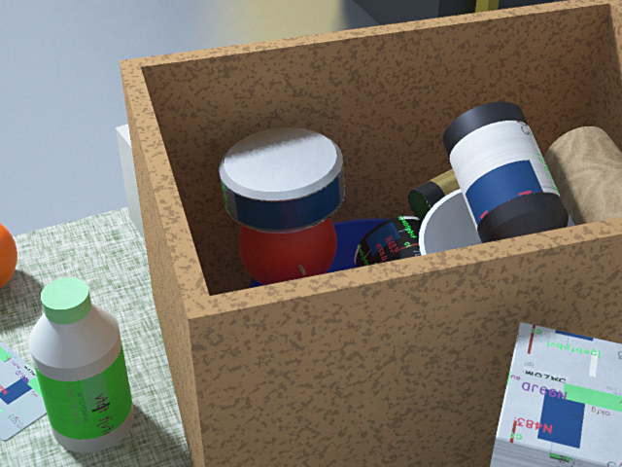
nearest pick (the can @ 283,180, the point at 32,158) ... the can @ 283,180
the bottle @ 502,173 z-depth ... 22.0 inches
depth to the point at 565,294 ... 20.0 inches
more distant: the point at 612,180 or the point at 158,292 ... the point at 158,292
nearest to cam (the point at 166,298|the point at 207,213) ... the point at 166,298
camera range to the point at 384,223 ... 26.0 inches
point-to-point distance the bottle @ 502,173–the can @ 283,180 ... 5.7 inches
